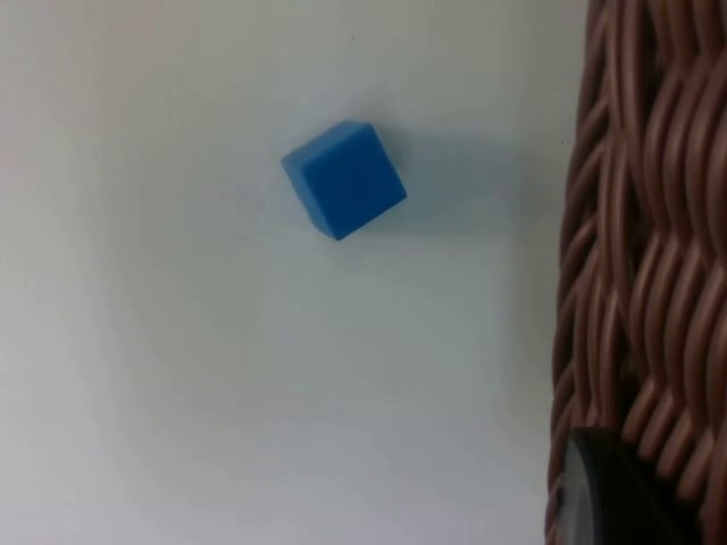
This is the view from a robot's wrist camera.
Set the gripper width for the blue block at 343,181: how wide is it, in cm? about 4 centimetres
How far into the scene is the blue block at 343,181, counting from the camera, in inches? about 9 inches
